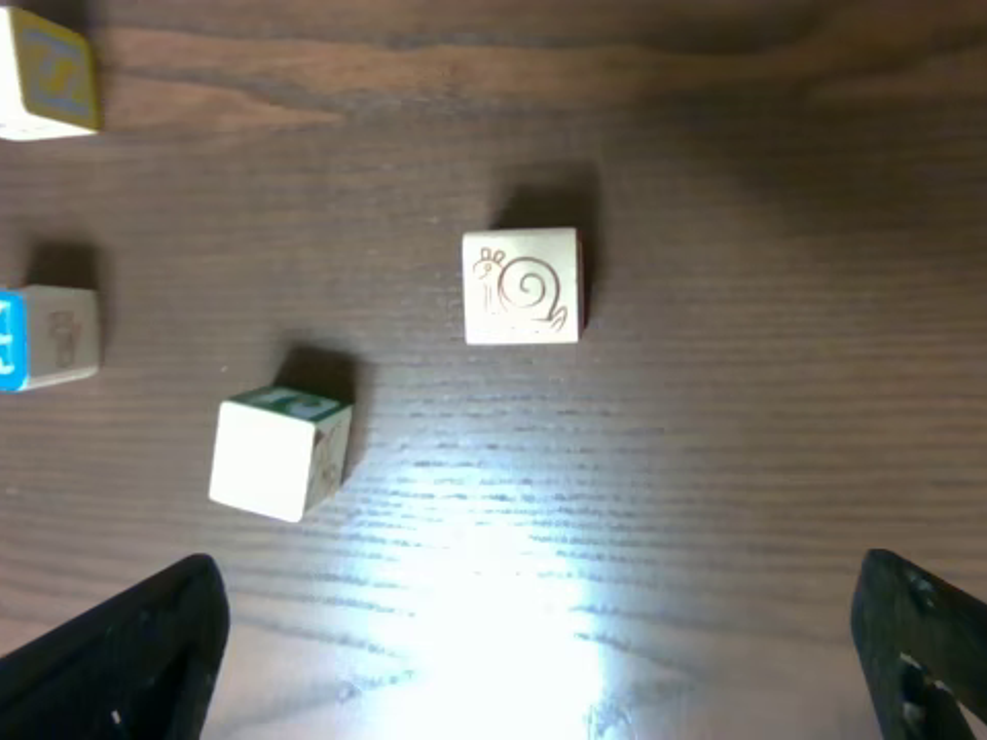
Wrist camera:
| the cyan-marked block located at (13, 336) sideways correction | Left: 15 centimeters |
| forward gripper travel left to the snail-picture block located at (521, 260) | 10 centimeters |
| remaining gripper advance to the cyan-marked block located at (13, 336) | 11 centimeters |
